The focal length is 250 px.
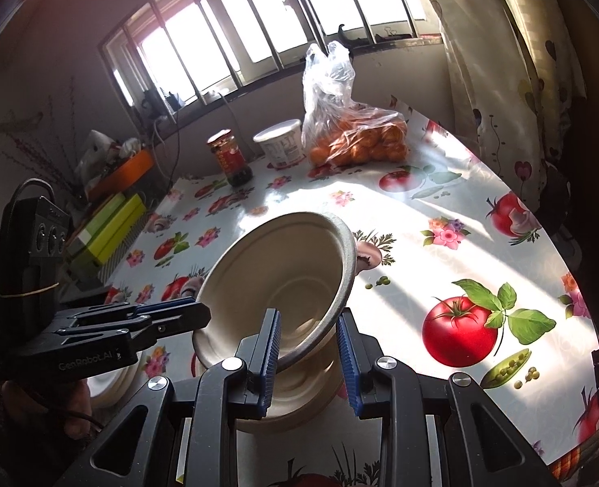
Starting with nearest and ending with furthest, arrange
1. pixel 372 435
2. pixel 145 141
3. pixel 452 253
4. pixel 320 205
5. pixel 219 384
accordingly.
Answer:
pixel 219 384, pixel 372 435, pixel 452 253, pixel 320 205, pixel 145 141

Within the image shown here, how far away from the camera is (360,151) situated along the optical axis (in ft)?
1.400

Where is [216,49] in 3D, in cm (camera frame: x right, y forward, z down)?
(-26.4, 57.7, -60.9)

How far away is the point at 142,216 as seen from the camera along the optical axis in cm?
72.5

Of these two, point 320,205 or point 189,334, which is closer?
point 189,334

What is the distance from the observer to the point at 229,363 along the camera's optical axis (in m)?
0.078

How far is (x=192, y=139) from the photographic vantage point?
2.477 feet

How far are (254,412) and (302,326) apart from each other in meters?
0.111

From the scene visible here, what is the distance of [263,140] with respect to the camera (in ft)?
1.710

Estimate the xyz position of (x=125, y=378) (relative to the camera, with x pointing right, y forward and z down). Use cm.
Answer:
(-23.5, 23.8, 17.8)

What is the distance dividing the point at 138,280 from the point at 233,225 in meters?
0.253

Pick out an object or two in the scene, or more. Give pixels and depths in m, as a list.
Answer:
- beige paper bowl (281, 268): 0.204 m

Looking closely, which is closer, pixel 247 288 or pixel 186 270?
pixel 247 288

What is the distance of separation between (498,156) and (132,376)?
0.753m

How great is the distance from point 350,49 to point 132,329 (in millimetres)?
778

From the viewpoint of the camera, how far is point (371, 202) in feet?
1.131

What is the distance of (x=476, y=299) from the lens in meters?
0.181

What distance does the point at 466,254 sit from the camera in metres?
0.219
